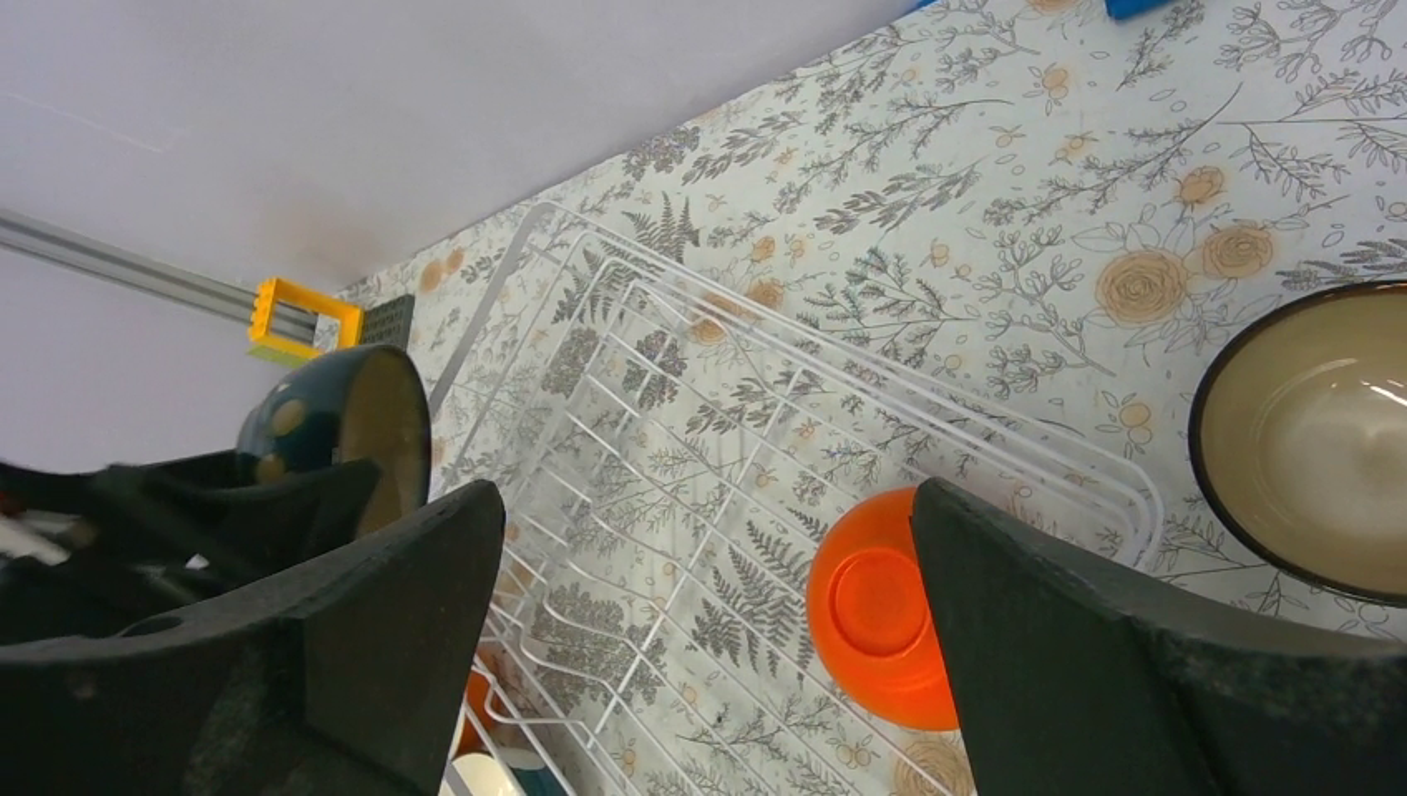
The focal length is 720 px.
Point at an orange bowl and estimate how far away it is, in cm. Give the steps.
Location: (866, 604)
Opposite edges: (853, 507), (892, 720)
Apparent size = sqrt((892 - 853)**2 + (720 - 507)**2) = 217 px
Physical size ~ 9.4 cm
Depth = focal length * physical size / apparent size = 720 * 9.4 / 217 = 31.2 cm
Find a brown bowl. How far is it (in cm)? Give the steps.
Location: (1296, 427)
Opposite edges: (1297, 300), (1297, 576)
Apparent size = 576 - 300 = 276 px
Physical size ~ 10.1 cm
Depth = focal length * physical size / apparent size = 720 * 10.1 / 276 = 26.3 cm
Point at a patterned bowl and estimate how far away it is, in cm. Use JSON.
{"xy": [344, 413], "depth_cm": 33.3}
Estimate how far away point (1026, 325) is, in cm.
38.0
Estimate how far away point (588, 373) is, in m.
0.563
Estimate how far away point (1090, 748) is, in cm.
8.0
